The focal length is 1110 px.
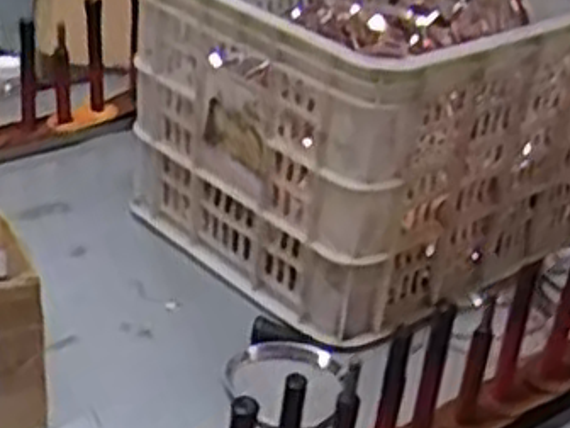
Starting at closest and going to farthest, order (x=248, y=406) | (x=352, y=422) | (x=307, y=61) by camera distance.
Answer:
(x=248, y=406) → (x=352, y=422) → (x=307, y=61)

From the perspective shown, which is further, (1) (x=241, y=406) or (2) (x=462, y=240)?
(2) (x=462, y=240)

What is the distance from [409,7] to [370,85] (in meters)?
0.461

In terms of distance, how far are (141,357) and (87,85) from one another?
49.0 cm

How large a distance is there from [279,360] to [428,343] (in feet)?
0.573

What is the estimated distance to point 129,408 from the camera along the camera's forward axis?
35.44 inches

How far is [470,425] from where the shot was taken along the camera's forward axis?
0.889 m

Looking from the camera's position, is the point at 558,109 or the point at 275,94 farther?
the point at 558,109

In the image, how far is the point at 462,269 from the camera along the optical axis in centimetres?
107.3

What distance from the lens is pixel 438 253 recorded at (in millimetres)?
1042

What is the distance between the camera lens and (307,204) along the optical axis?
38.27 inches

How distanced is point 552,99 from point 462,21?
329 mm

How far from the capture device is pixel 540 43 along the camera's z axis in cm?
100.7

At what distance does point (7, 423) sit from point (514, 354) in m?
0.406

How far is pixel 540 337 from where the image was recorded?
0.964 m

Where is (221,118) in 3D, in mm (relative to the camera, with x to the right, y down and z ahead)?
(-59, -89, 1031)

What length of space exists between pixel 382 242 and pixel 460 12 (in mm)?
501

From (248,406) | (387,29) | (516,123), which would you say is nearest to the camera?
(248,406)

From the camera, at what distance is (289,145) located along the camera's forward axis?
3.186 ft

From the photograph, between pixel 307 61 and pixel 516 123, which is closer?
pixel 307 61

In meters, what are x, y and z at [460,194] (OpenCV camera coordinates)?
(0.163, -0.018, 1.030)

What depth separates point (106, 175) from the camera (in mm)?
1191

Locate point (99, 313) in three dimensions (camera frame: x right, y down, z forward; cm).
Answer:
(-17.0, 9.1, 101.5)
